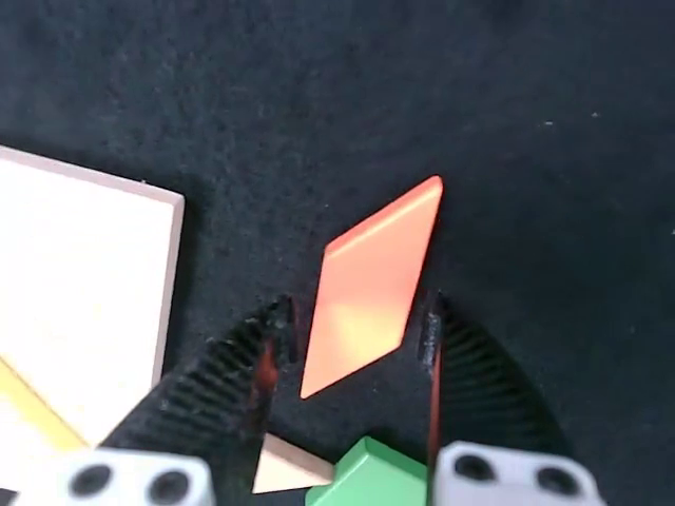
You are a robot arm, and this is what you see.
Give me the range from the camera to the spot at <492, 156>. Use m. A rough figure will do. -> approx. 0.12m
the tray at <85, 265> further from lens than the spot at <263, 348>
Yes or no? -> yes
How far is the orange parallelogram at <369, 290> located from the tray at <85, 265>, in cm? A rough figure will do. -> approx. 8cm
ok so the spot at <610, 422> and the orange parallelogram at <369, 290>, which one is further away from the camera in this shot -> the spot at <610, 422>
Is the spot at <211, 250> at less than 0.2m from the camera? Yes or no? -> yes
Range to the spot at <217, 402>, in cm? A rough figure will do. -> approx. 9cm
